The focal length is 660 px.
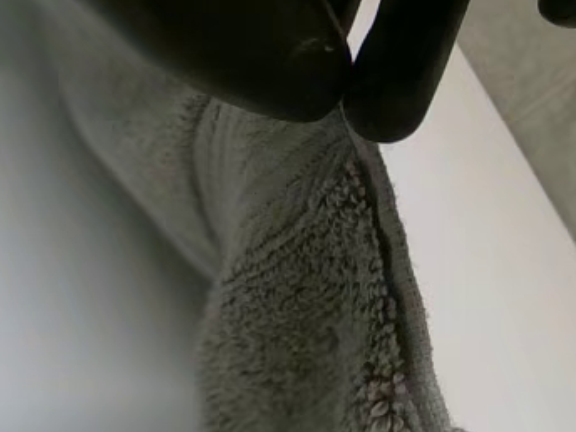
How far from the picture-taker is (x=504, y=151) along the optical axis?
2.532ft

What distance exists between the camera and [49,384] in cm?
30.5

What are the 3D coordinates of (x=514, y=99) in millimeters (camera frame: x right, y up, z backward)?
(289, 149, -810)

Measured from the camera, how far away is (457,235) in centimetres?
60.9

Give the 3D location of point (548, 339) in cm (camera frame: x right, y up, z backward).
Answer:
(24.8, -11.8, -60.7)

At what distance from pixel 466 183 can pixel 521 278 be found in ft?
0.372

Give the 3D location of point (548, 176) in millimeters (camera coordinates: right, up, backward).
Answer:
(319, 48, -776)

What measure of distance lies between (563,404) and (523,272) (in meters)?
0.136

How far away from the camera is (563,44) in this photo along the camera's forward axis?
75.7 cm

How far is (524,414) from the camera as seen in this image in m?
0.533

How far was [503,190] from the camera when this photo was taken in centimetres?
71.1

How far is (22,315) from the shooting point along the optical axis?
12.41 inches

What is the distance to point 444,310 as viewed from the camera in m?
0.544

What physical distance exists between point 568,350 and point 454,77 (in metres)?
0.365

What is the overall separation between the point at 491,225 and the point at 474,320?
5.27 inches

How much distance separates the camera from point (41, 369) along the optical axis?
30.7cm

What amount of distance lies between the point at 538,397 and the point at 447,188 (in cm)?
21.4
